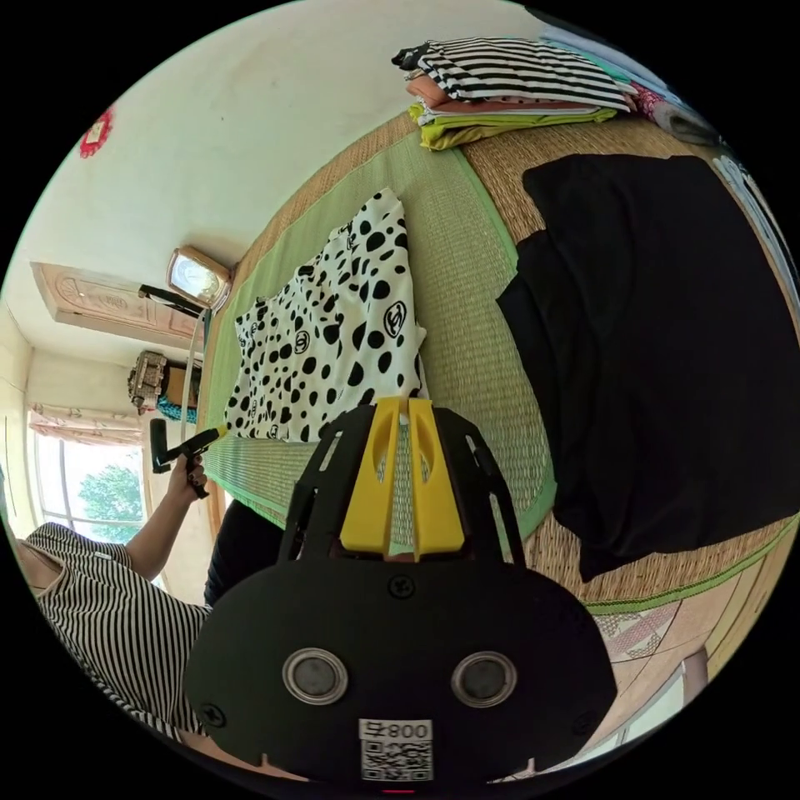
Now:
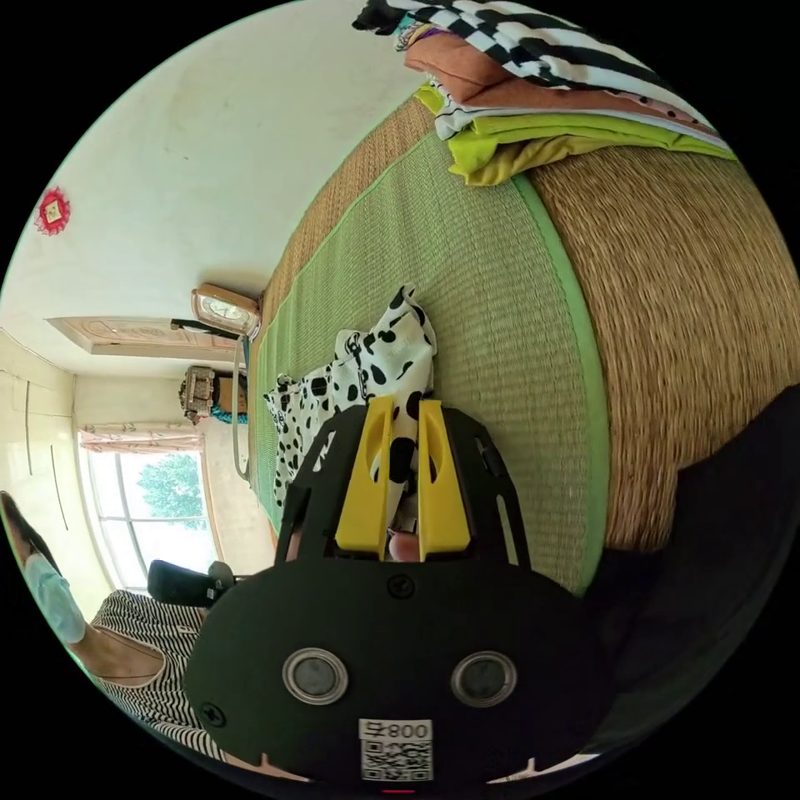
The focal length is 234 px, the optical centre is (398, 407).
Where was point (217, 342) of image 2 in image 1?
[175, 324]
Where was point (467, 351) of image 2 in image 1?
[423, 209]
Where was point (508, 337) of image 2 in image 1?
[444, 197]
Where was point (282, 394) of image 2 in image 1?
[259, 308]
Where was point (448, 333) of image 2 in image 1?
[412, 206]
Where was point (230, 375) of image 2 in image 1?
[182, 365]
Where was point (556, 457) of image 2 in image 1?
[475, 225]
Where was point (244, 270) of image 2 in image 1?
[227, 237]
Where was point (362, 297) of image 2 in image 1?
[352, 214]
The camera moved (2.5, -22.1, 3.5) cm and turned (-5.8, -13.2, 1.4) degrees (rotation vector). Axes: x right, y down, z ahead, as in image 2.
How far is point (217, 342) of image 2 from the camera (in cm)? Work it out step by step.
Match in image 1: (175, 324)
Lens distortion: too large to triangulate
Depth ≈ 147.8 cm
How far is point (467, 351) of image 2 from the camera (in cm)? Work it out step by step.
Match in image 1: (423, 209)
Lens distortion: too large to triangulate
Depth ≈ 14.8 cm
